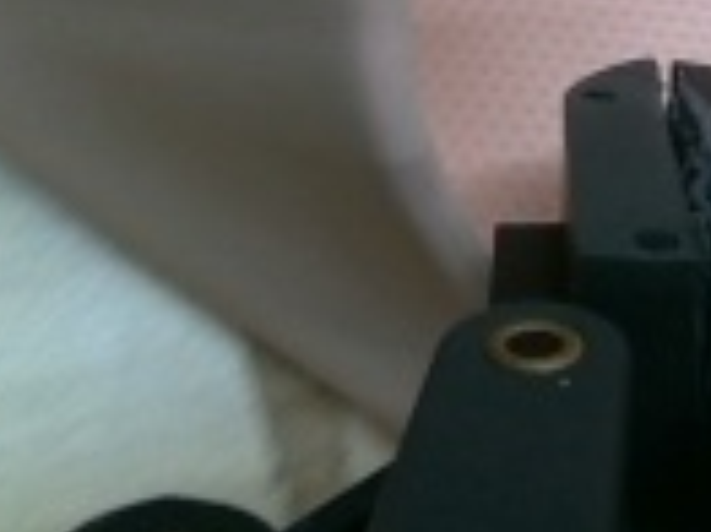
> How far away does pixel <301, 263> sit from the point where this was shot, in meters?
0.118m
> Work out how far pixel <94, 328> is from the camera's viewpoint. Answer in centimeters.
13.5cm
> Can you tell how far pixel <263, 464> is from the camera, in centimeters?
13.2cm
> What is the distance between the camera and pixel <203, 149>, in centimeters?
11.2cm
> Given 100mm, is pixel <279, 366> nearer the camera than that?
No
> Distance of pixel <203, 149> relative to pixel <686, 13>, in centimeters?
6.3cm
